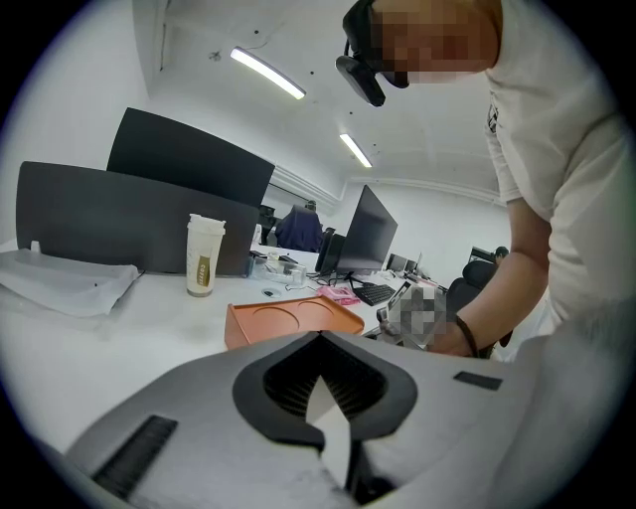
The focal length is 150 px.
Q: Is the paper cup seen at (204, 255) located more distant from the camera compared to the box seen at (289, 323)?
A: Yes
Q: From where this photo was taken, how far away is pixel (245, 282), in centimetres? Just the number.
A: 50
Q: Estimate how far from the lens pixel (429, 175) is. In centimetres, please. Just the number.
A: 306
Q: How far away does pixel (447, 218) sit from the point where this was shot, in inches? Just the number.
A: 111
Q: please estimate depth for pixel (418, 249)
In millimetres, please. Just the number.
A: 3191
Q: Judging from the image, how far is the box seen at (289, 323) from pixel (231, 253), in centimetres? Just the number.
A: 34
